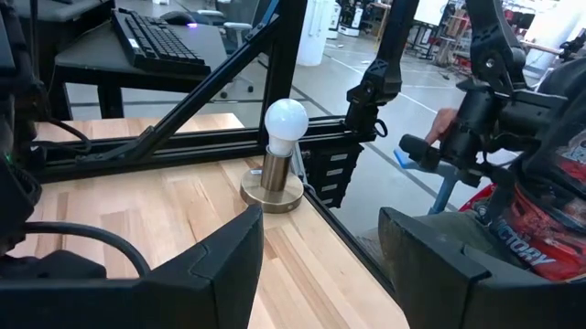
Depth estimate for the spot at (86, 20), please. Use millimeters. Depth: 745 mm.
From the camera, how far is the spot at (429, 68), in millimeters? The spot at (429, 68) sits about 5372 mm away.
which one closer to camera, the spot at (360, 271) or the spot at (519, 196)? The spot at (360, 271) is closer to the camera.
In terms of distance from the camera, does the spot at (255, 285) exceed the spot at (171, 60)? No.
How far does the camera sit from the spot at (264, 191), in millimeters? 433 mm or so.
